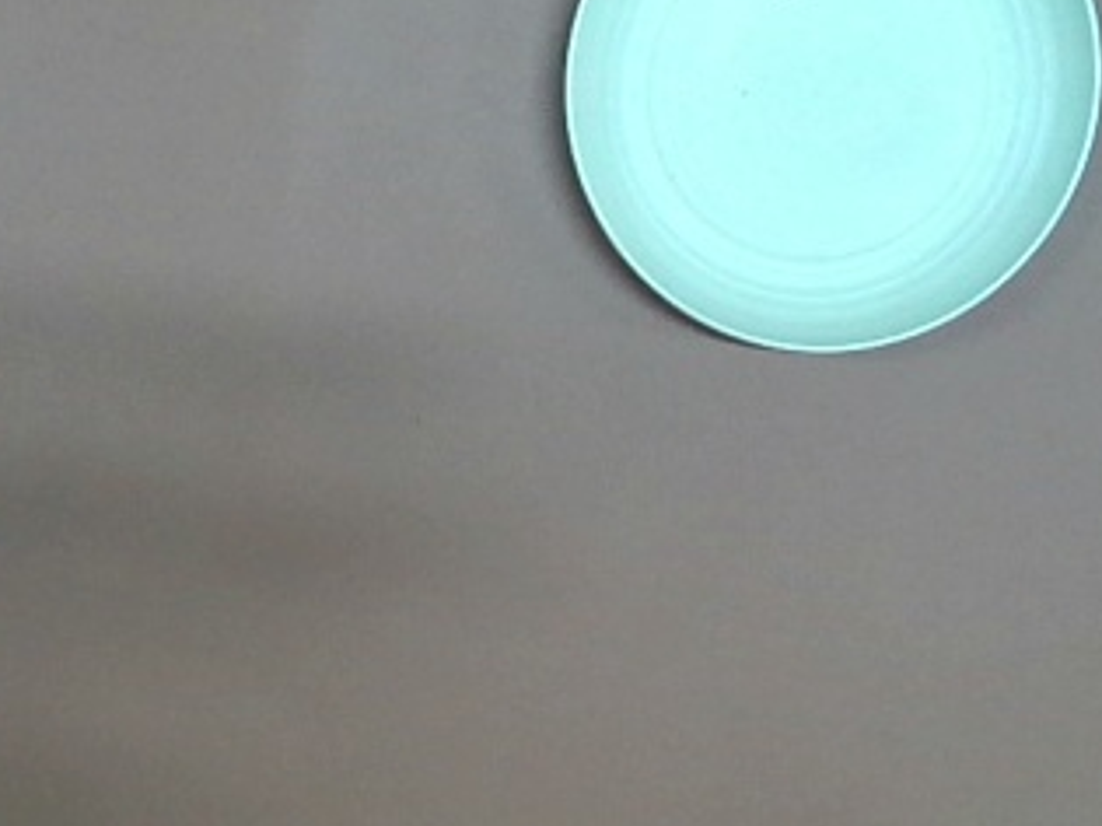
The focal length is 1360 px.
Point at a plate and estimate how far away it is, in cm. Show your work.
Position in the image: (830, 71)
Opposite edges: (568, 80), (1100, 80)
Span in pixels = 1100 - 568 = 532 px
Real span ≈ 22.3 cm
Depth = focal length × real span / span in pixels = 1360 × 22.3 / 532 = 57.0 cm
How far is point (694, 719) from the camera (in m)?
0.634
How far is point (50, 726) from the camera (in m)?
0.648
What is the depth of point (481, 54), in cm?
59.3
